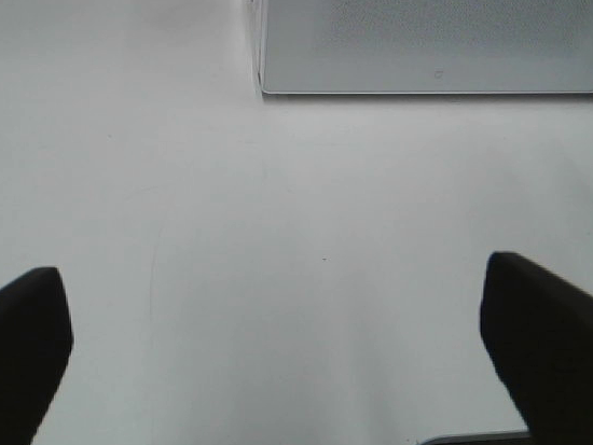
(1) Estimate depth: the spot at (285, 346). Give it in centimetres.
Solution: About 37.7cm
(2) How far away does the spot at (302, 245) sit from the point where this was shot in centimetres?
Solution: About 42.9cm
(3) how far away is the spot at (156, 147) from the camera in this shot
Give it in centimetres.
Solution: About 47.9cm
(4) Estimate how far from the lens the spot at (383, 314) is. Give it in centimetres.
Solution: About 40.0cm
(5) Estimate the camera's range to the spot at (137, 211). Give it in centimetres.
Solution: About 43.3cm
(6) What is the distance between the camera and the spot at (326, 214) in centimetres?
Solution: About 45.0cm
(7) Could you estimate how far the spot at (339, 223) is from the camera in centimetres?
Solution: About 44.6cm
